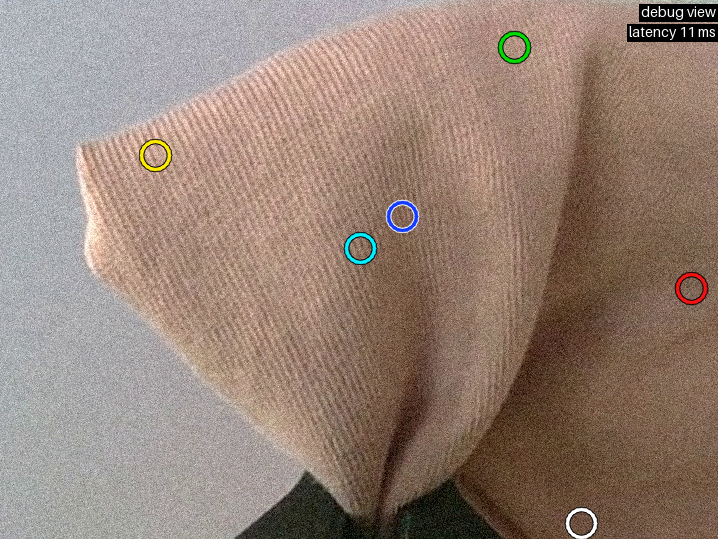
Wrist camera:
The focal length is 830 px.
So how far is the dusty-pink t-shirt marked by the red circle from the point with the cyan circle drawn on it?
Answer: 7.0 centimeters
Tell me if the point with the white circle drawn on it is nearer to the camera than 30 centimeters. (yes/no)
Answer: Yes
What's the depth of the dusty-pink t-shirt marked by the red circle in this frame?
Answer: 14.4 centimeters
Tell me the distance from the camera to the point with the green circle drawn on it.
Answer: 12.4 centimeters
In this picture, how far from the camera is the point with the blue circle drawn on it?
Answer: 11.0 centimeters
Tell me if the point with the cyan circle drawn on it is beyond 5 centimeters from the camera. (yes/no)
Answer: Yes
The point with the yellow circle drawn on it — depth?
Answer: 10.5 centimeters
